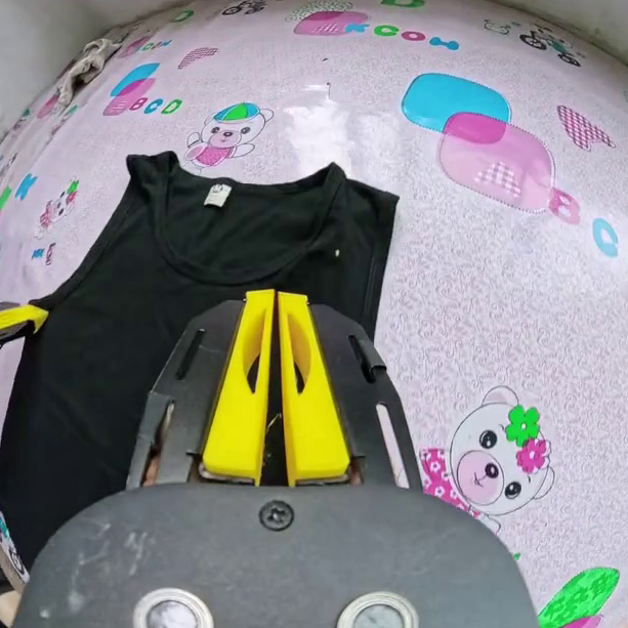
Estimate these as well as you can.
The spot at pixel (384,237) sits 409mm from the camera.
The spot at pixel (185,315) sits 433mm from the camera.
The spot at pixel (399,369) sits 371mm from the camera.
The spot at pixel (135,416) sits 406mm from the camera.
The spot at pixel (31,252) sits 581mm from the camera.
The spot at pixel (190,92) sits 611mm from the camera.
